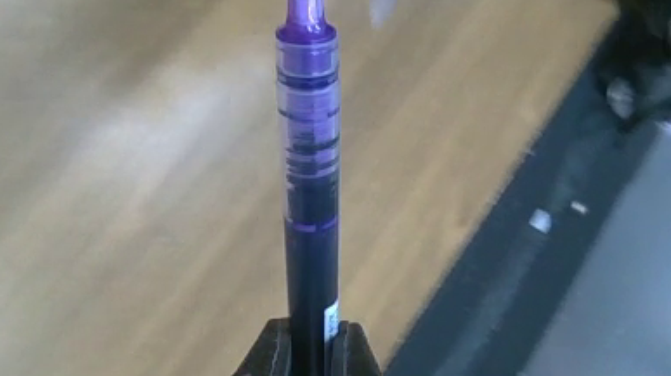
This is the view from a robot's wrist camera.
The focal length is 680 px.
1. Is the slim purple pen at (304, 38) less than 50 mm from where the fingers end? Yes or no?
No
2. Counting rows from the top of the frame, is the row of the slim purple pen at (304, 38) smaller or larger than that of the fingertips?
Smaller
